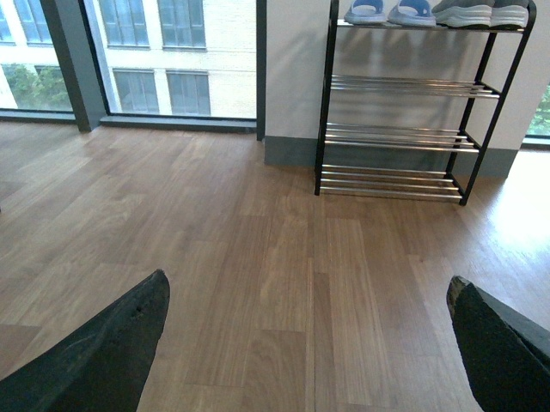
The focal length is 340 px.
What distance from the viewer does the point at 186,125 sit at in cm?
171.5

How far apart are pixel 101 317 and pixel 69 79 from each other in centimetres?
192.3

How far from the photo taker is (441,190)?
3.876 feet

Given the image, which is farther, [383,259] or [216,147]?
[216,147]

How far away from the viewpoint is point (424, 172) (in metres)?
1.32

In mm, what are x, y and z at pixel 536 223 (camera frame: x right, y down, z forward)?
(777, 38, 1007)

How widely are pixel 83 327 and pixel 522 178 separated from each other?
5.033 feet

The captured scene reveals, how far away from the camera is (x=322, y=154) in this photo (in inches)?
44.67

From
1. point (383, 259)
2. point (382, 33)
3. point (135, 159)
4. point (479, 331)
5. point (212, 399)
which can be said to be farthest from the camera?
point (135, 159)

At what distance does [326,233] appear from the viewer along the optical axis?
0.96 meters

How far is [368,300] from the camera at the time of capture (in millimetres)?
749

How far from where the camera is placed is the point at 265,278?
805 mm

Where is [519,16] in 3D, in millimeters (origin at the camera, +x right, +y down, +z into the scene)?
(592, -469, 822)

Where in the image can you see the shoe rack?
(404,138)

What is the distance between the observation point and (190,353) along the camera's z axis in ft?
2.10

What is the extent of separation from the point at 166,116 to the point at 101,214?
36.63 inches

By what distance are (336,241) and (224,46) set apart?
117.5cm

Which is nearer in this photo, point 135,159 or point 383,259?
point 383,259
